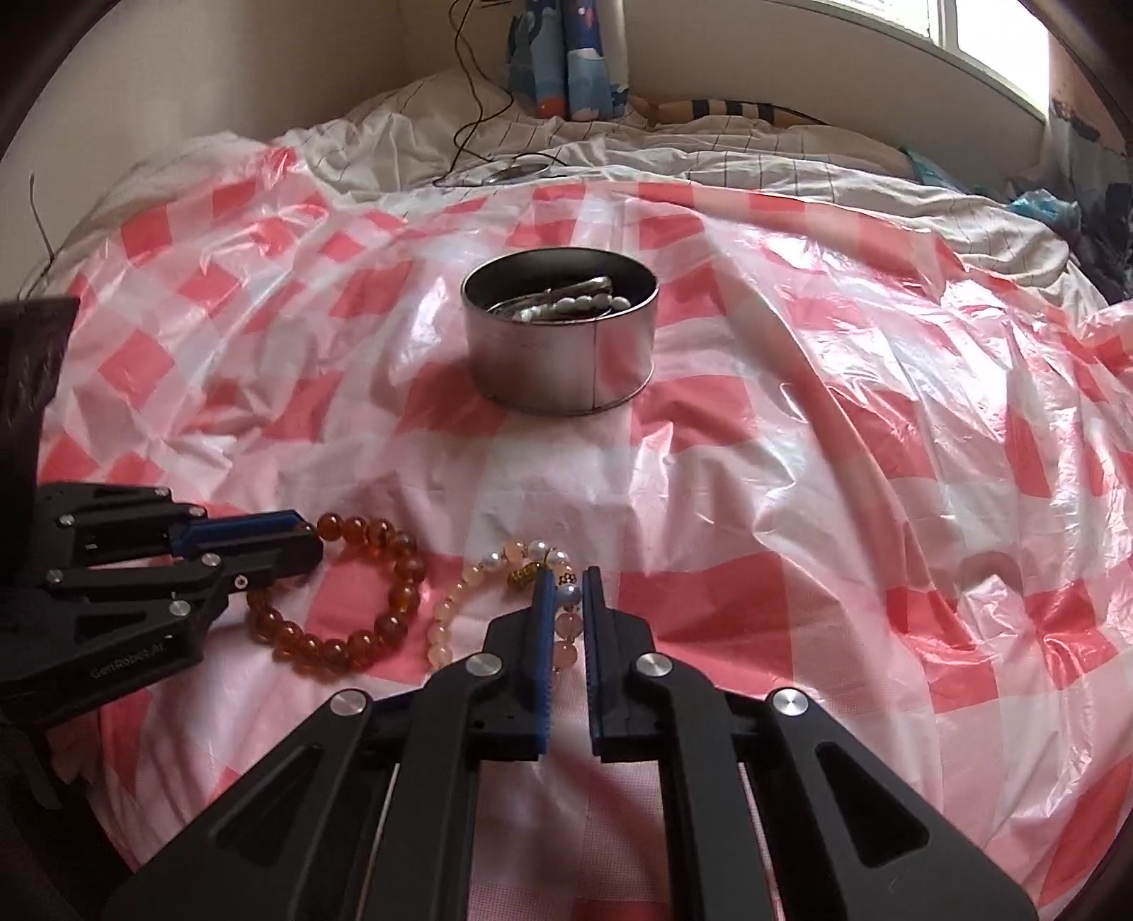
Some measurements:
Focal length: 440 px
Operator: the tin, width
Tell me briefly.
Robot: 8.7 centimeters
